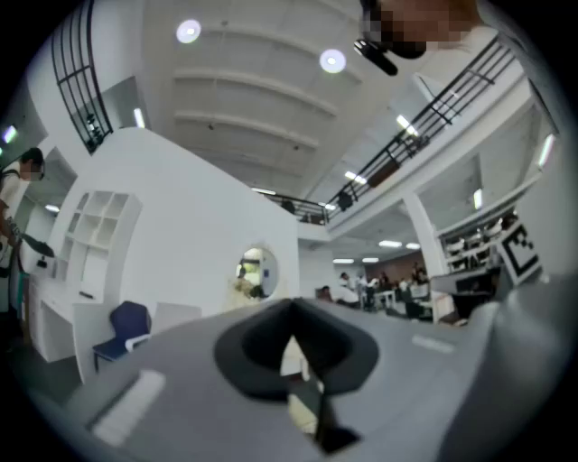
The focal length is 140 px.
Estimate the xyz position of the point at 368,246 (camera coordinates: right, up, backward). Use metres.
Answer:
(3.133, -0.565, -4.999)

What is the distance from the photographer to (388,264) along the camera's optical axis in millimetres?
6078

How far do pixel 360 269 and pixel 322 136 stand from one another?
6398 mm

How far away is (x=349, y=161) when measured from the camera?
15.838 ft

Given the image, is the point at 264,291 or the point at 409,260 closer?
the point at 264,291

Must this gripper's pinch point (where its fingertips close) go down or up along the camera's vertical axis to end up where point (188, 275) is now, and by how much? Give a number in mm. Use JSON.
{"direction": "down", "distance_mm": 367}

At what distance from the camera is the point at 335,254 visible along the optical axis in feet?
18.80

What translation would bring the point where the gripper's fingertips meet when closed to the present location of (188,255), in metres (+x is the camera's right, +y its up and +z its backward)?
(-1.027, -0.180, -1.073)

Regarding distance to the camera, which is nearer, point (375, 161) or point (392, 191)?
point (392, 191)

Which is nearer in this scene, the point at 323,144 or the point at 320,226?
the point at 320,226

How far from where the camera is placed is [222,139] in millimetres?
4026

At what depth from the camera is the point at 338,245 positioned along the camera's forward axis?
187.62 inches

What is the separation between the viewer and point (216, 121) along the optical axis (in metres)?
3.36

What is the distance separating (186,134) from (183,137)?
6.72 inches

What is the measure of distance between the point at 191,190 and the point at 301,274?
157.55 inches

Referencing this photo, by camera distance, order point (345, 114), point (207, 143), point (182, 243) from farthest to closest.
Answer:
point (207, 143) > point (345, 114) > point (182, 243)

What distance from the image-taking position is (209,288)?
1159 mm

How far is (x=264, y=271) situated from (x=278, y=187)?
5.66 m

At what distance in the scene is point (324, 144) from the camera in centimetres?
449.5

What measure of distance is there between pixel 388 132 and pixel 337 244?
4387 millimetres

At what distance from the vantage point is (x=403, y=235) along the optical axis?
455.3 centimetres

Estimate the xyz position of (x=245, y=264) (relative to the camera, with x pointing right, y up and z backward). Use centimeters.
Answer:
(-46.7, -34.1, -138.2)

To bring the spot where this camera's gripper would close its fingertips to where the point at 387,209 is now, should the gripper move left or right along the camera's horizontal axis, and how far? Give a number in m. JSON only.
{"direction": "right", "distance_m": 1.956}

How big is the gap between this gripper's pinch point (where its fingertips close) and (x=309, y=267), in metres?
4.84

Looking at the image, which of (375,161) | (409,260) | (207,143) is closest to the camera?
(375,161)

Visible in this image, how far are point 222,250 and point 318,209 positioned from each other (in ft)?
11.81

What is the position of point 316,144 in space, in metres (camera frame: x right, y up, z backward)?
(1.029, 3.355, -4.621)
